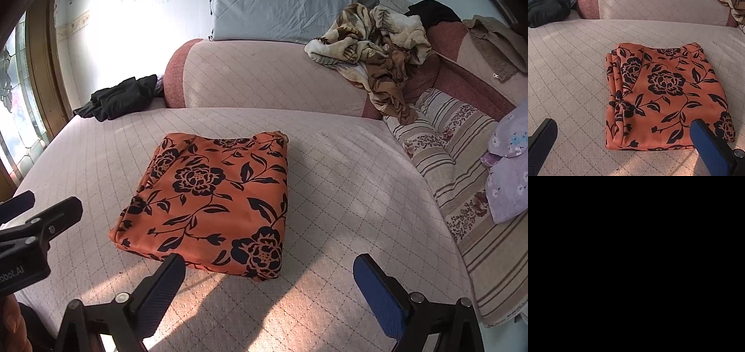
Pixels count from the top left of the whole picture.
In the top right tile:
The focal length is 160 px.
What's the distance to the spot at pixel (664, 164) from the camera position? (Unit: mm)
260 millimeters
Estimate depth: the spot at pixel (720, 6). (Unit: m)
0.691 meters
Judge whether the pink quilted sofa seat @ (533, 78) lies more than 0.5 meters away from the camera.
No
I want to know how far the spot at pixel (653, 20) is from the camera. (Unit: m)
0.699 meters
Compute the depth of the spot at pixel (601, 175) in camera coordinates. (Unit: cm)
23.5 centimeters
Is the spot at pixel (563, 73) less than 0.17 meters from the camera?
No
